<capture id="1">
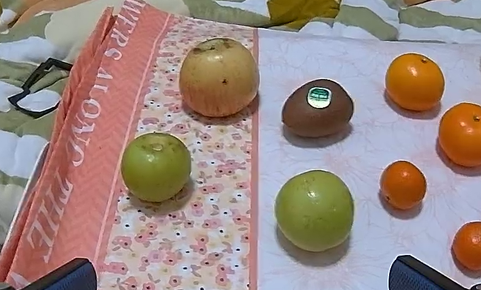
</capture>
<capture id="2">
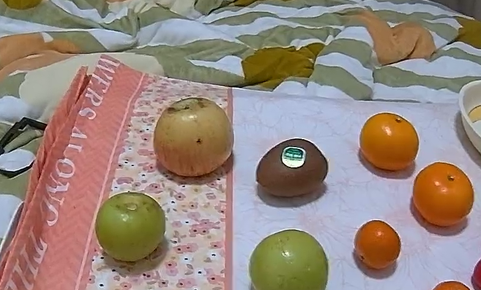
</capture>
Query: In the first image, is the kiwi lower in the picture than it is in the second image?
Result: no
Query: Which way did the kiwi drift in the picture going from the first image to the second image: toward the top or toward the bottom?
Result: toward the bottom
